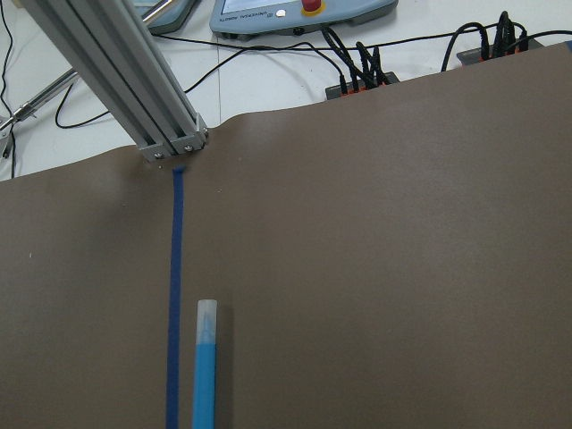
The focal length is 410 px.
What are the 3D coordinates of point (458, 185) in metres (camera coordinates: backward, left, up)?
(-0.351, -0.147, 0.024)

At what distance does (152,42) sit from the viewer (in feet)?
1.122

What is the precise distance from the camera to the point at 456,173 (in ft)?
1.172

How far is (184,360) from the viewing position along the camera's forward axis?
331 millimetres

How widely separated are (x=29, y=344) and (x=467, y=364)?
36.9 centimetres

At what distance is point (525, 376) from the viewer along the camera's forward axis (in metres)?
0.274

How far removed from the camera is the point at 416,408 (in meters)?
0.280

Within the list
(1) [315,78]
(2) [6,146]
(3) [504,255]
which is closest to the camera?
(3) [504,255]

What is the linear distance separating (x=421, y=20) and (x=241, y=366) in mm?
546

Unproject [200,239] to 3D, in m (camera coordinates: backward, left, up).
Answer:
(-0.383, 0.079, -0.025)

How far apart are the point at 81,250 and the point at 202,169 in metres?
0.143

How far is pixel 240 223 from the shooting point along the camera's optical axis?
38.2 centimetres

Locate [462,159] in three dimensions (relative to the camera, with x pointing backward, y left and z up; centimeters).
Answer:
(-36.2, -15.5, 4.7)

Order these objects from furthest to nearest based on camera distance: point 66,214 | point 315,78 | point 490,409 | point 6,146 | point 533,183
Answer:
point 6,146, point 315,78, point 66,214, point 533,183, point 490,409

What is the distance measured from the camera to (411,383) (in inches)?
11.33

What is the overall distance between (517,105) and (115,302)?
1.331 feet

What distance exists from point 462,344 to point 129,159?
0.368 m

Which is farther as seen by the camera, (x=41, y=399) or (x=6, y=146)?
(x=6, y=146)

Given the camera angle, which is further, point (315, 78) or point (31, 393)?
point (315, 78)

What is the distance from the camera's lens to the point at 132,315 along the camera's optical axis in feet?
1.183

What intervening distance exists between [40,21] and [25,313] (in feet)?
0.850

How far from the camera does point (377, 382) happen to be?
0.960 feet

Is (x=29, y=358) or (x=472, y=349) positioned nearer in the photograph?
(x=472, y=349)
